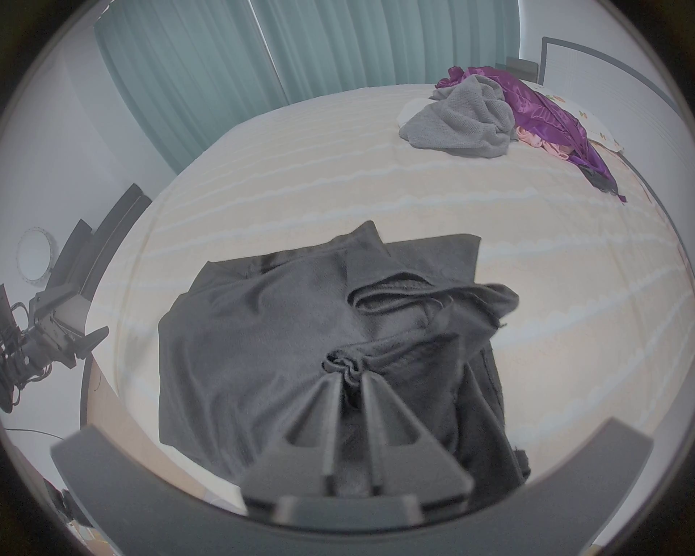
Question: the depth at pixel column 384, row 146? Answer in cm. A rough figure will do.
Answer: It's roughly 27 centimeters from the lens.

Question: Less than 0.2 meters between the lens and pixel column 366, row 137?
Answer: no

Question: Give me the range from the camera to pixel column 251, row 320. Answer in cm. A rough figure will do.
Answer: It's roughly 13 centimeters from the lens.

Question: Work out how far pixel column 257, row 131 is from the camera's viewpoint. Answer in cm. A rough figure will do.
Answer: It's about 59 centimeters away.

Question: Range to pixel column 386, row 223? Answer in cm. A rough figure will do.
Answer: Around 18 centimeters.

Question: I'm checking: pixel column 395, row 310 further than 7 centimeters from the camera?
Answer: yes

